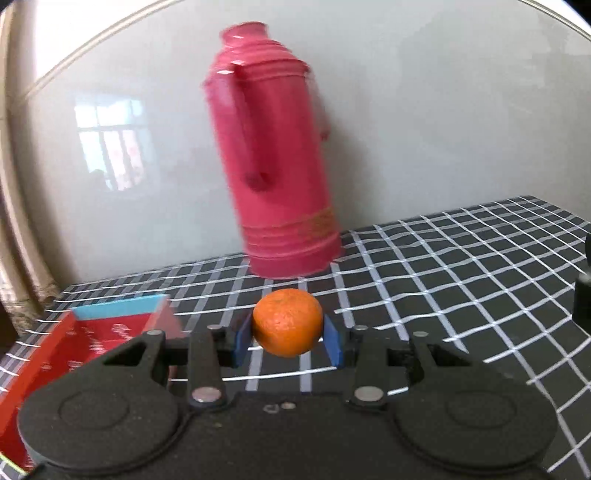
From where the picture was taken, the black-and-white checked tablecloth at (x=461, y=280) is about 0.280 m away.
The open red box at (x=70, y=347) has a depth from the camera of 0.260 m.
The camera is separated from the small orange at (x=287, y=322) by 0.134 m.
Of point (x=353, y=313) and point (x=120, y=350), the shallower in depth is point (x=120, y=350).
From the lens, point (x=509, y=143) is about 0.435 m away.
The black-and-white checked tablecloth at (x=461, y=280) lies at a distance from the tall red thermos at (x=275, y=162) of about 0.265 m.
